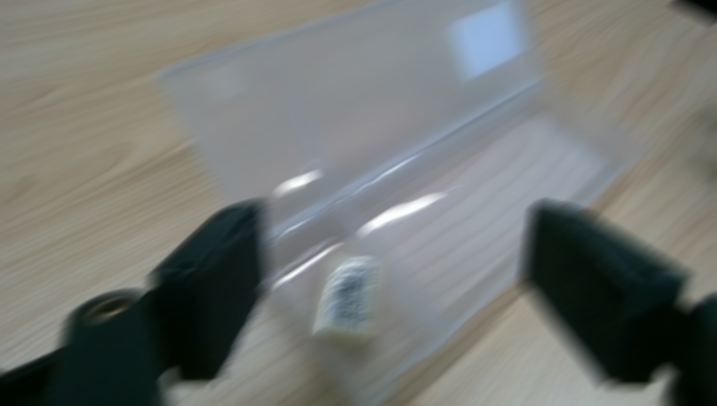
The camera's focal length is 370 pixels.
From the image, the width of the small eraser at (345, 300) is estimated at 0.02 m.
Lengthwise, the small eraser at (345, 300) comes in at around 0.03 m.
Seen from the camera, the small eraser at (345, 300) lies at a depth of 0.15 m.
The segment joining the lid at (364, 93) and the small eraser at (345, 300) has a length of 0.09 m.
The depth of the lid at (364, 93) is 0.17 m.
